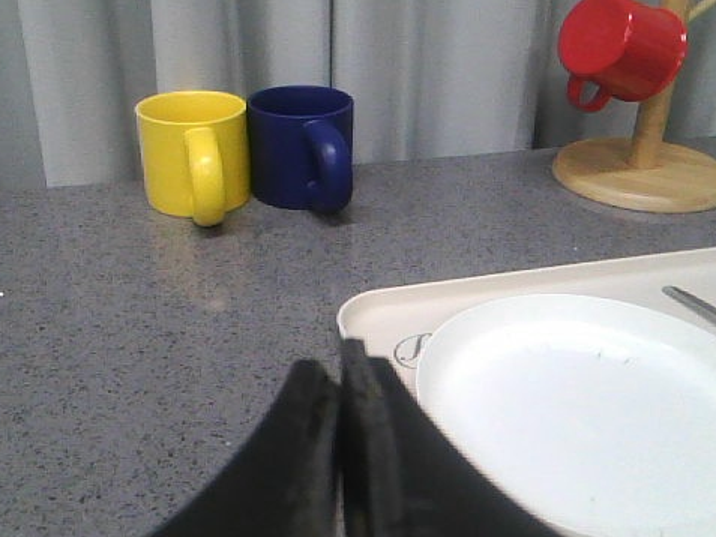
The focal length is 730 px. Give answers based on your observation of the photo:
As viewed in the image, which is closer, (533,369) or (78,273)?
(533,369)

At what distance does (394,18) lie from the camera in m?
0.644

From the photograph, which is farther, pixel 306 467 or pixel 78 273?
pixel 78 273

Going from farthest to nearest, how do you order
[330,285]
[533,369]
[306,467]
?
[330,285] → [533,369] → [306,467]

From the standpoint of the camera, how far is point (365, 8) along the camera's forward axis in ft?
2.040

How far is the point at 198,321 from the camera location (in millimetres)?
460

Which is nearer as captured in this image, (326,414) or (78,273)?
(326,414)

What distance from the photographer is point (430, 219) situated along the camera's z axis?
23.22 inches

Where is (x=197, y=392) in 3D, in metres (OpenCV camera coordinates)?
(-0.087, 0.067, 0.402)

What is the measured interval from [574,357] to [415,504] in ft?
1.240

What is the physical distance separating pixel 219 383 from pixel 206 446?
4.9 cm

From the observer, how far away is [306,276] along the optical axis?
0.511 m

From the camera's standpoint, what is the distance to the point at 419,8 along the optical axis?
0.646 metres

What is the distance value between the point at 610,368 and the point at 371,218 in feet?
0.768

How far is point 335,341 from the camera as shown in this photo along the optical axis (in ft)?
1.465

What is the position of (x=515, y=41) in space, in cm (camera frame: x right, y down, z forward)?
(14.2, -20.5, 66.2)

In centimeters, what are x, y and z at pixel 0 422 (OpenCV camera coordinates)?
(-18.4, 7.9, 37.9)

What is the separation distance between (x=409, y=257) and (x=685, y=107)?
0.401m

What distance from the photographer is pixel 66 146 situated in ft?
2.047

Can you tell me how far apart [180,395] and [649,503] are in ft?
0.775

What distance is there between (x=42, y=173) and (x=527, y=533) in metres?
0.668

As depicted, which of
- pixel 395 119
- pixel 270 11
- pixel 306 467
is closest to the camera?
pixel 306 467

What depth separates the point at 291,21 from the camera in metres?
0.616
